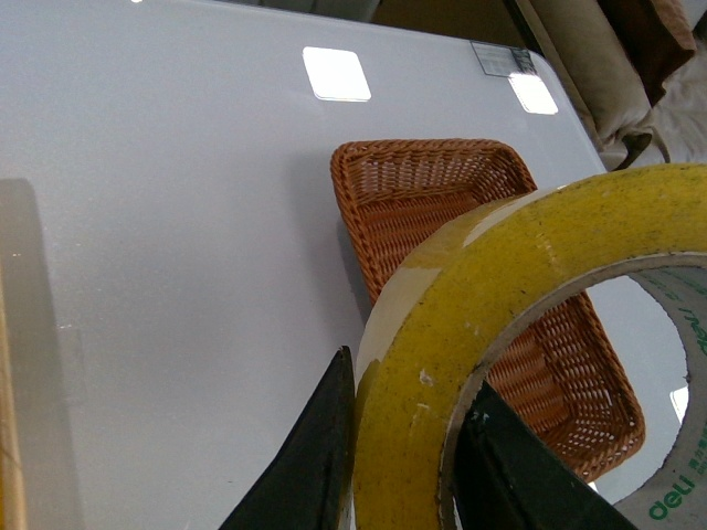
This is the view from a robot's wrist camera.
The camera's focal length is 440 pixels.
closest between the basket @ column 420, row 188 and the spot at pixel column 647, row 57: the basket @ column 420, row 188
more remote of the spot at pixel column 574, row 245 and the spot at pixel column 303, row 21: the spot at pixel column 303, row 21
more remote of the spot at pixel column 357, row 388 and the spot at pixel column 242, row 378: the spot at pixel column 242, row 378
